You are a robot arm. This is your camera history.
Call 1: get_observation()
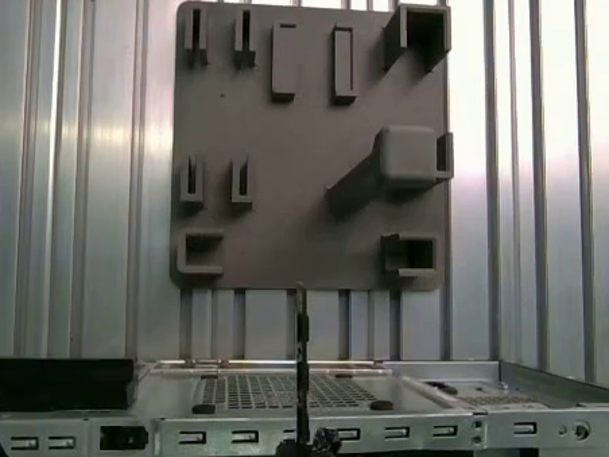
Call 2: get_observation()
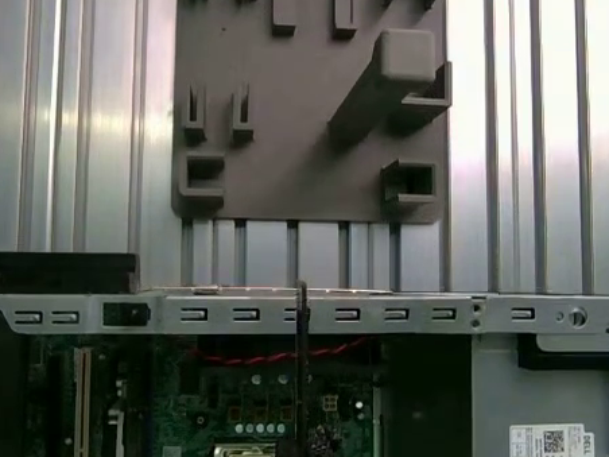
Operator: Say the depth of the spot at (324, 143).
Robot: Looks like 16.1 inches.
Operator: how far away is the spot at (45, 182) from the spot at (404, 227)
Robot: About 10.6 inches apart.
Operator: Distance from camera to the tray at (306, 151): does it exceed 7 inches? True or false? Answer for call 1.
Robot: True
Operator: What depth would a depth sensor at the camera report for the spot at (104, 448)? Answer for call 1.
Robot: 8.3 inches or so.
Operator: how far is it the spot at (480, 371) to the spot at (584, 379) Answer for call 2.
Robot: Around 2.1 inches, point to point.
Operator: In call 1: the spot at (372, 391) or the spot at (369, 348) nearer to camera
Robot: The spot at (372, 391) sits closer.
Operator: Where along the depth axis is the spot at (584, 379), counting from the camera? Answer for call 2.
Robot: The camera is 10.3 inches from the spot at (584, 379).
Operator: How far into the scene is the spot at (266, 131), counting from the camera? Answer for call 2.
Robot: Depth: 15.8 inches.
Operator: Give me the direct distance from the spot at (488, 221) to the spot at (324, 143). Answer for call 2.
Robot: I'd say 5.6 inches.
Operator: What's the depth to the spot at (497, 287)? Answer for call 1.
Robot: Maybe 16.6 inches.
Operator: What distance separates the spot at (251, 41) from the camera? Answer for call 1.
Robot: It's roughly 15.2 inches from the lens.
